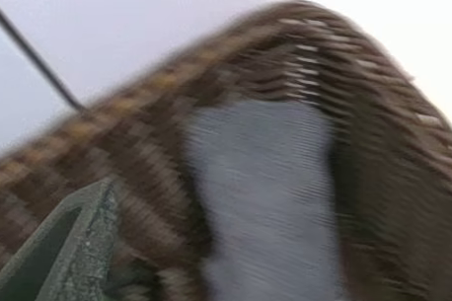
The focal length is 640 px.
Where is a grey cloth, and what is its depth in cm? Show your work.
Position in the image: (257, 140)
Edges: (210, 257), (337, 241)
Apparent span = √((337 - 210)² + (257 - 241)²) = 128 px
Physical span ≈ 5.4 cm
Depth = focal length · physical span / apparent span = 640 · 5.4 / 128 = 27.0 cm
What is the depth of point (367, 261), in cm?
31.4
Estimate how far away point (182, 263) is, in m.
0.333
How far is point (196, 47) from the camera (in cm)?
26.7
